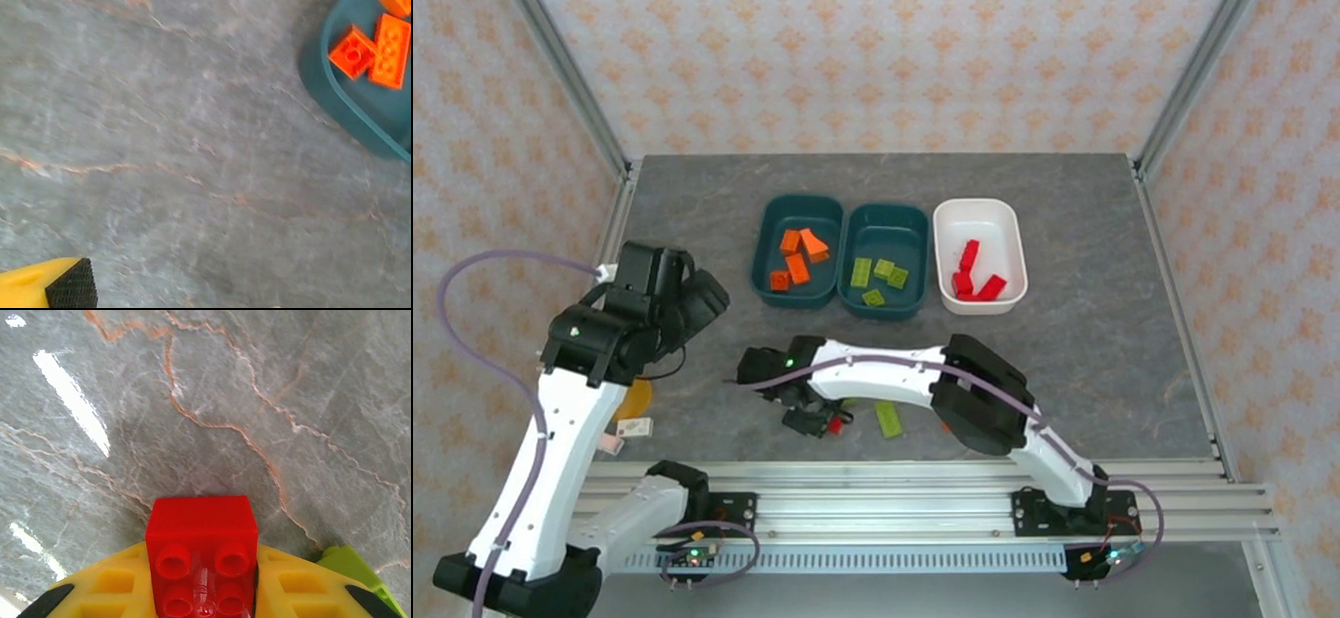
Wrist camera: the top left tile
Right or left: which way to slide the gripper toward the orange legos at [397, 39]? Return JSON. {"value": "right"}
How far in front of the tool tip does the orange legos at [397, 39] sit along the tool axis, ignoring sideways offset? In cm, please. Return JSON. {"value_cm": 32.7}
